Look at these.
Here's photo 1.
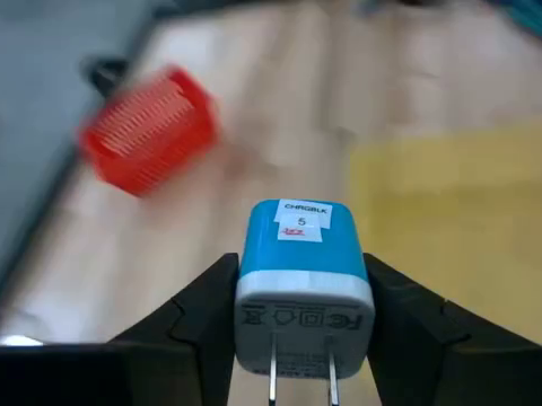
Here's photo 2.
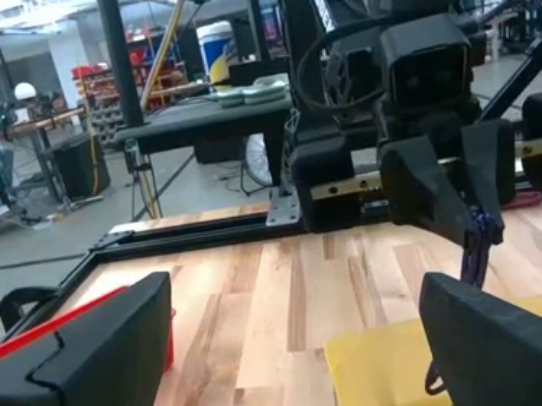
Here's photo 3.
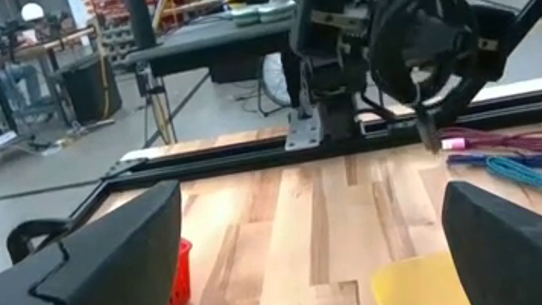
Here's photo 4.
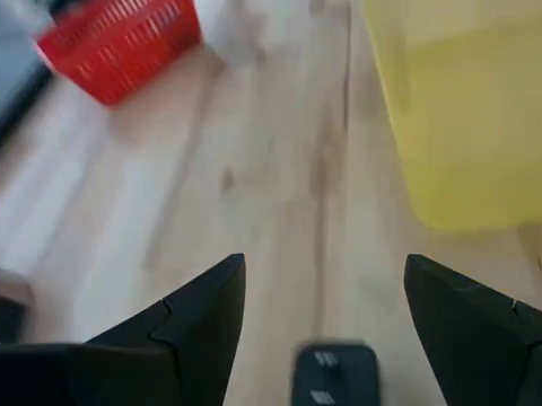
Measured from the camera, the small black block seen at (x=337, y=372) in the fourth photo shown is 0.127 metres away.
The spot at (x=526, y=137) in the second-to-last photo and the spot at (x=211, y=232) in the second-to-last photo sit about 0.396 metres from each other.
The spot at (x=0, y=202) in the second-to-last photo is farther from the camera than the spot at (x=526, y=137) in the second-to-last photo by 2.491 metres.
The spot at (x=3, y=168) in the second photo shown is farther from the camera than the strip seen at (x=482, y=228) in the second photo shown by 3.422 metres.
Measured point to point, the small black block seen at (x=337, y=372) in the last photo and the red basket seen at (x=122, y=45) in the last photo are 0.339 metres apart.
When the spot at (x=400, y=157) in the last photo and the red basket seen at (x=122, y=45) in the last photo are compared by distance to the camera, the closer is the spot at (x=400, y=157) in the last photo.
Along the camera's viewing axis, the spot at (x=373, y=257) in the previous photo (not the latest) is 0.471 metres out.
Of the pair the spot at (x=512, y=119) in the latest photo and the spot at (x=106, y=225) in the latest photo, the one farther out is the spot at (x=106, y=225) in the latest photo.
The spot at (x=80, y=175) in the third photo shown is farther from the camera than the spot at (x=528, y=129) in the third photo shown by 2.570 metres.
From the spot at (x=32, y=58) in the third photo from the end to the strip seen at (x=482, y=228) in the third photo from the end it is 4.965 metres.
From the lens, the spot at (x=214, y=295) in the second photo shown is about 0.574 metres away.
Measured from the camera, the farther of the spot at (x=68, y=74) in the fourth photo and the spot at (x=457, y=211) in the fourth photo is the spot at (x=68, y=74) in the fourth photo.
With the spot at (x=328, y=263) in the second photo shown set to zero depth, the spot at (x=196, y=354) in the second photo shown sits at -0.132 metres.
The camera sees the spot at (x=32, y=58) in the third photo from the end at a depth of 4.368 metres.
